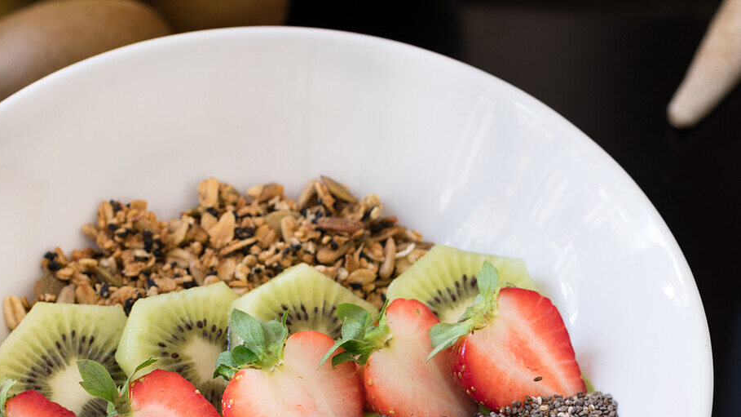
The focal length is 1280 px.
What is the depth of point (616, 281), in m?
0.352
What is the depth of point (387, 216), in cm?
40.7
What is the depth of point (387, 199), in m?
0.407
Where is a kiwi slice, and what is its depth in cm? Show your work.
Location: (452, 280)
Endpoints: (388, 289), (526, 269)
Size in the image = sqrt((526 - 388)^2 + (289 - 269)^2) = 139 px
Actual size ≈ 4.1 cm
Distance from the camera = focal length * actual size / size in the image = 1280 * 4.1 / 139 = 37.8 cm
